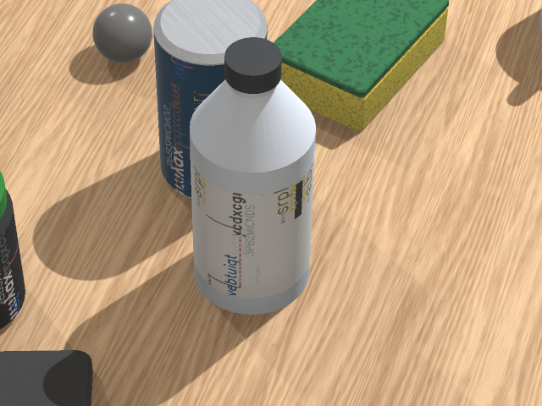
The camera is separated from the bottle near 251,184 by 0.880 meters.
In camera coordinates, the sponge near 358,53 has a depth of 1.062 meters.
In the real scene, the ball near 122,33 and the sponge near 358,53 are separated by 0.155 meters, point to point.
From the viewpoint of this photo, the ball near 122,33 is 1.078 meters away.
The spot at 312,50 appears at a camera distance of 1.064 meters.
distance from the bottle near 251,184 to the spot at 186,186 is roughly 0.138 meters
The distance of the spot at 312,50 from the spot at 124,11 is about 0.127 meters.
